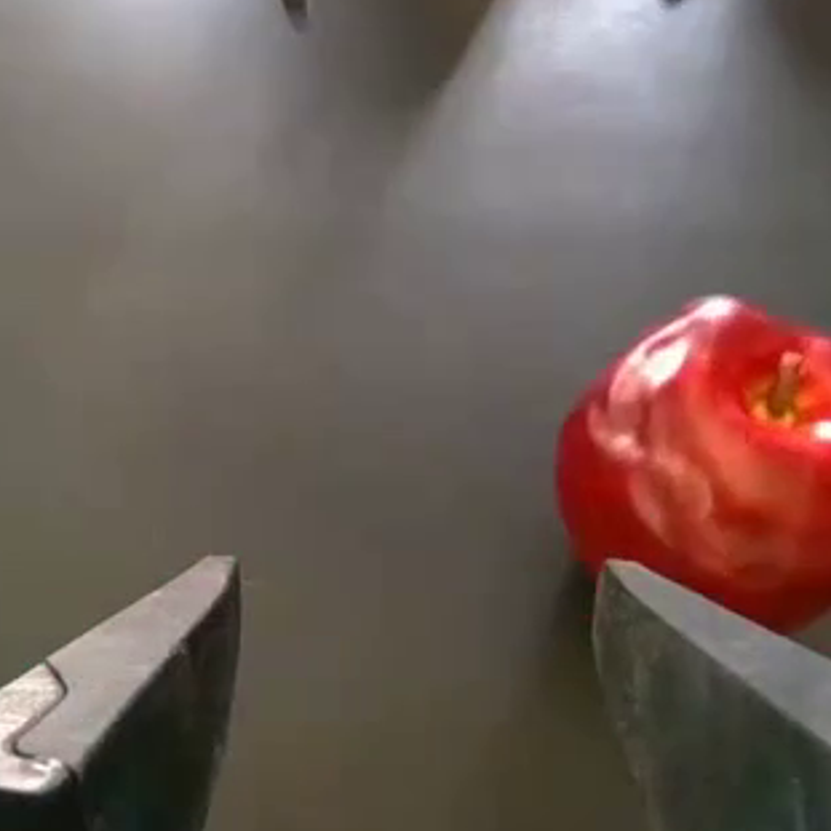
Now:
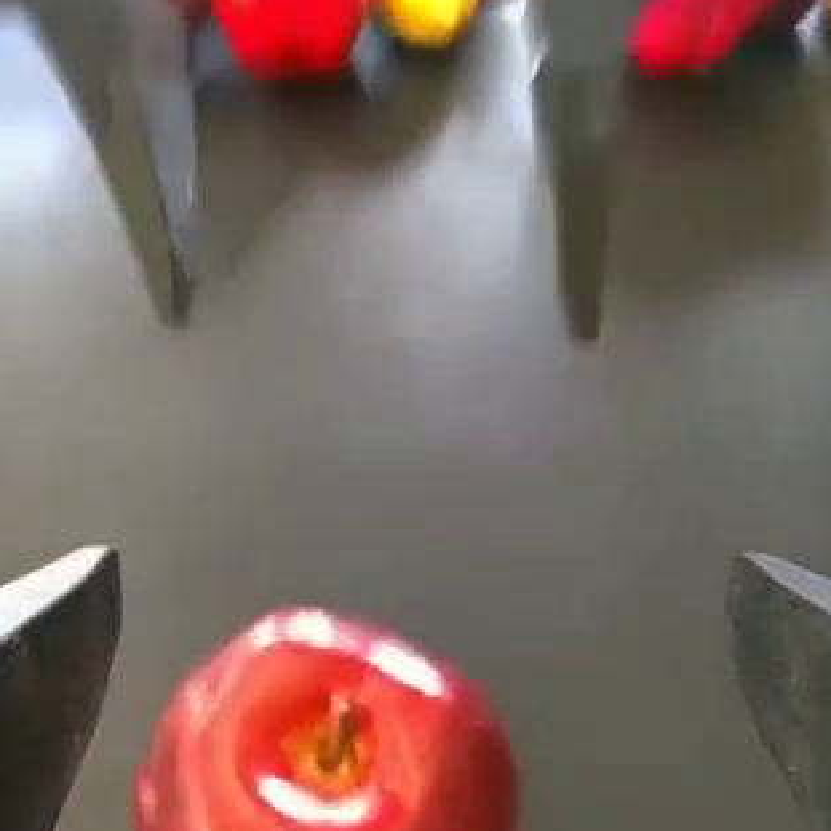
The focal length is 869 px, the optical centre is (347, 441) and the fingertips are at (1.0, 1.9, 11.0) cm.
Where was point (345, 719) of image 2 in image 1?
[793, 373]
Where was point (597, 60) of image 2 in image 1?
out of view
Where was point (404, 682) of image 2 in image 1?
out of view
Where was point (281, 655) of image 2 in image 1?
[735, 322]
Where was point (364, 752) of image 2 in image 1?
[805, 404]
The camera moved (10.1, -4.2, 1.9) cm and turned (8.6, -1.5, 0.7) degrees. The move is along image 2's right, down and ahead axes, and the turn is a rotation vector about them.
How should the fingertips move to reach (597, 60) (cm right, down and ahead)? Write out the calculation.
Same point in image 1: out of view, so can't triangulate
Depth ≈ 15.2 cm
Right of the camera = (x - centre x) * depth / focal length = (597 - 347) * 15.2 / 869 = 4.4 cm
Down from the camera = (y - centre y) * depth / focal length = (60 - 441) * 15.2 / 869 = -6.7 cm
Offset = (right, down, depth) - fingertips = (4.4, -6.7, 15.2) - (1.0, 1.9, 11.0) = (3.4, -8.6, 4.2) cm
Would the fingertips close on that exact spot? no
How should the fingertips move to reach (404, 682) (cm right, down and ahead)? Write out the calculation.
Same point in image 1: out of view, so can't triangulate
Depth ≈ 15.7 cm
Right of the camera = (x - centre x) * depth / focal length = (404 - 347) * 15.7 / 869 = 1.0 cm
Down from the camera = (y - centre y) * depth / focal length = (682 - 441) * 15.7 / 869 = 4.4 cm
Offset = (right, down, depth) - fingertips = (1.0, 4.4, 15.7) - (1.0, 1.9, 11.0) = (0.0, 2.5, 4.7) cm
Would the fingertips close on that exact spot? no
